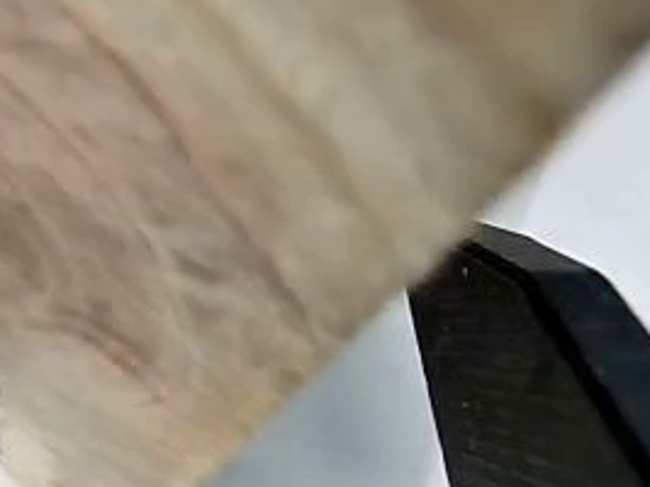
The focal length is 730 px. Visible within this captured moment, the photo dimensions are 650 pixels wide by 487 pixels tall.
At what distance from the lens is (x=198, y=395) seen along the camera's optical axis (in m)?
0.085

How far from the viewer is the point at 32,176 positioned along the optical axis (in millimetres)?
68

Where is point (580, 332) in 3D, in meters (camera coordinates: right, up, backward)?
(0.021, -0.007, -0.070)

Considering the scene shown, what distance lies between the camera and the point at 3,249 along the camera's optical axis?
0.080 meters

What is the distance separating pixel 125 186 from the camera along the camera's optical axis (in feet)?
0.212

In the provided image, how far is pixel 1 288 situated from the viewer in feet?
0.280

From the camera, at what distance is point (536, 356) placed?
7.1cm

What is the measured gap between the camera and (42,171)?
0.067 metres

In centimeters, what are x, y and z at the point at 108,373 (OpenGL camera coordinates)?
(-2.6, -1.6, -8.9)

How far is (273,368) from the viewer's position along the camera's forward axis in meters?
0.077

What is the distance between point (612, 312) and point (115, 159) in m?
0.046

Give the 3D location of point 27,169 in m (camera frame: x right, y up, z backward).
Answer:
(-0.029, 0.007, -0.068)

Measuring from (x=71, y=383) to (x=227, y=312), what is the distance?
0.110 feet

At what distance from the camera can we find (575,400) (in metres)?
0.066
